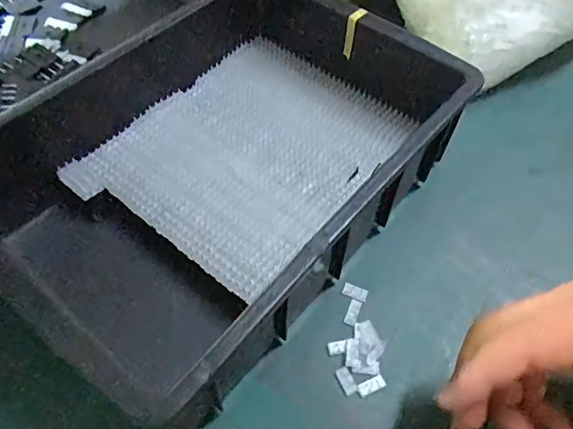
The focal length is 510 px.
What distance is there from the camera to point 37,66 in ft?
1.435

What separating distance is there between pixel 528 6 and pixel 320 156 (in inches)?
8.35

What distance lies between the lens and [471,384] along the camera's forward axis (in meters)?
0.225

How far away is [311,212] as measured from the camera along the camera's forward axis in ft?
1.076

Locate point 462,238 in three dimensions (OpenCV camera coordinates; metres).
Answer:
(0.124, 0.017, 0.360)

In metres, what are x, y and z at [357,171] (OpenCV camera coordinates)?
(0.049, -0.030, 0.351)

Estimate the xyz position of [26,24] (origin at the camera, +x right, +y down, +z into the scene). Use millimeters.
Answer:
(-241, -176, 475)

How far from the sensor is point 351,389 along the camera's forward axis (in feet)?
0.964

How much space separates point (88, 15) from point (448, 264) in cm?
39.1

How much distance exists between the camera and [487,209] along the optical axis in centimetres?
37.7

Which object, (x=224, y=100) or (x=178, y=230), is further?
(x=224, y=100)

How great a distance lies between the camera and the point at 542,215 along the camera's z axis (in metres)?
0.380

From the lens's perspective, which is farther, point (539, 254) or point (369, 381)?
point (539, 254)

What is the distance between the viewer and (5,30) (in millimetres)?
466

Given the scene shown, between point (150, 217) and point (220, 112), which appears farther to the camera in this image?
point (220, 112)

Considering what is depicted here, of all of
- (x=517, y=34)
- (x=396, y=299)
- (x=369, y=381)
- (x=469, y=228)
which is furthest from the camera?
(x=517, y=34)

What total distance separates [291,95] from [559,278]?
0.231m

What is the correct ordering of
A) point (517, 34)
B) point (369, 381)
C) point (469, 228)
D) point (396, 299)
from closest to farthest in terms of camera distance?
point (369, 381) < point (396, 299) < point (469, 228) < point (517, 34)

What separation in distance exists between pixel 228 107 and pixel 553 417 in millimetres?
283

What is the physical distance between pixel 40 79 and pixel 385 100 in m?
0.286

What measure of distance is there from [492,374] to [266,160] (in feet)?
0.660

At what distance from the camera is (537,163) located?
1.344 ft

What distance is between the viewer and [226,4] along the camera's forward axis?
1.273 feet
